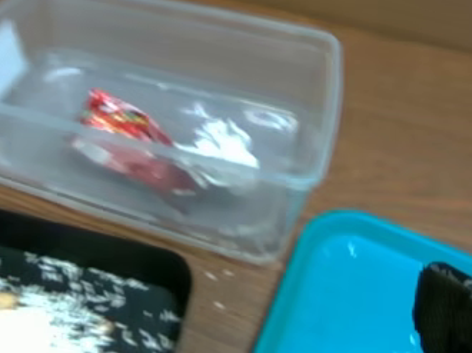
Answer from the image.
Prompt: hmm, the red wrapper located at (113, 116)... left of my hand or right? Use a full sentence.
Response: In the photo, the red wrapper located at (113, 116) is found to the left of the gripper.

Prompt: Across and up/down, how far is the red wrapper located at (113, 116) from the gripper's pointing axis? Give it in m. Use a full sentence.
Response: The in-plane displacement from the gripper axis to the red wrapper located at (113, 116) amounts to 0.077 meters left and 0.117 meters down.

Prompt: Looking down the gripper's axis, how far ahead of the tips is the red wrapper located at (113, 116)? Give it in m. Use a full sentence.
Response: Ignoring sideways offset, the red wrapper located at (113, 116) is ahead of the fingertips along the tool axis by 0.317 meters.

